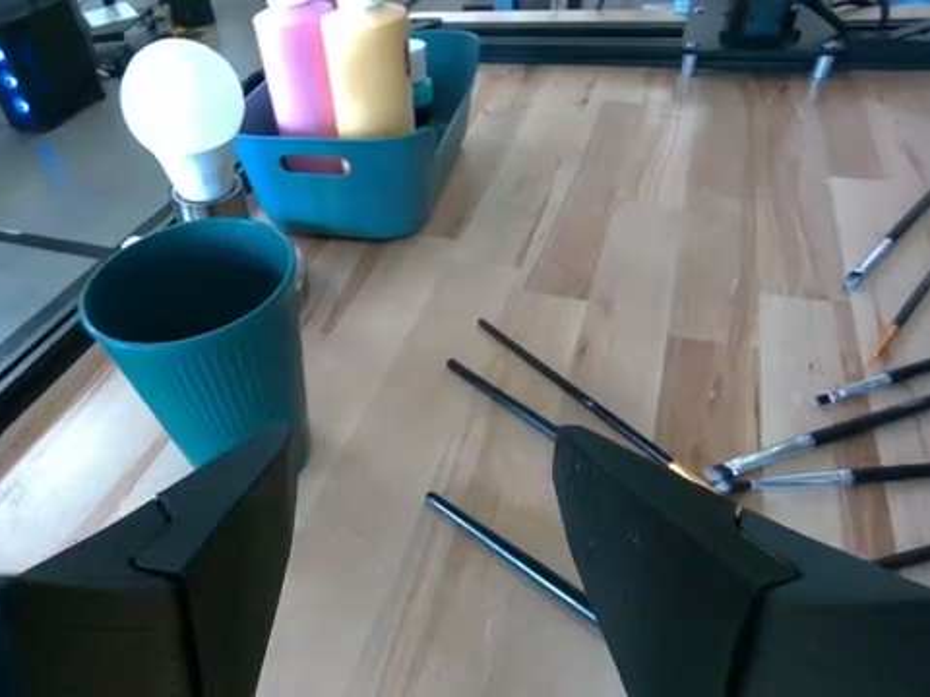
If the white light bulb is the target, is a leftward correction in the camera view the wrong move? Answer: no
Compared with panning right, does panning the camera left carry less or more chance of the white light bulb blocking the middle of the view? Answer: more
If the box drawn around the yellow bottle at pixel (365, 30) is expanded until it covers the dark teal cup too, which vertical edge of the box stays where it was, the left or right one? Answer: right
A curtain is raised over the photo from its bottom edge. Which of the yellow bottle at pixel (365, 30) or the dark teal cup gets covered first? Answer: the dark teal cup
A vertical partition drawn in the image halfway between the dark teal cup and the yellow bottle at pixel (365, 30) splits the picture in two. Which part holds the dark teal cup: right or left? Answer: left
